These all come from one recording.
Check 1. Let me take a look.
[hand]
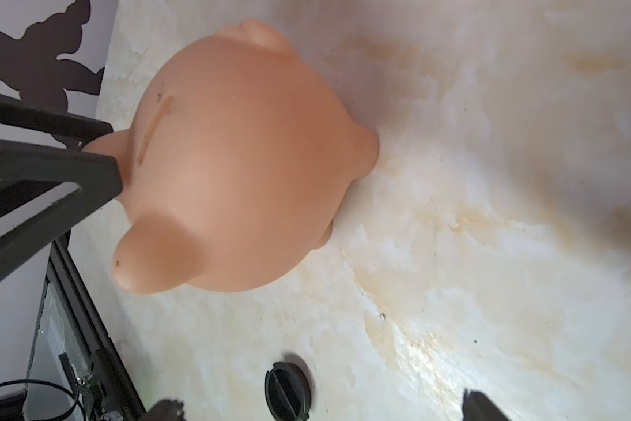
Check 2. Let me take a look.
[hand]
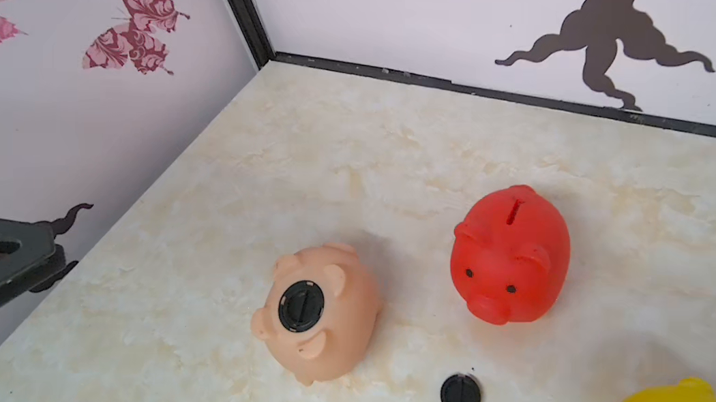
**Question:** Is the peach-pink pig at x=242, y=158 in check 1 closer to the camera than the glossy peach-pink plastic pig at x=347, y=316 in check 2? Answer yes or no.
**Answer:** yes

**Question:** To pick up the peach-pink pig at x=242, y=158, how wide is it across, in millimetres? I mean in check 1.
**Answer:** 110 millimeters

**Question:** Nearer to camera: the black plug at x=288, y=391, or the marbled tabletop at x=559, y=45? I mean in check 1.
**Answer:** the marbled tabletop

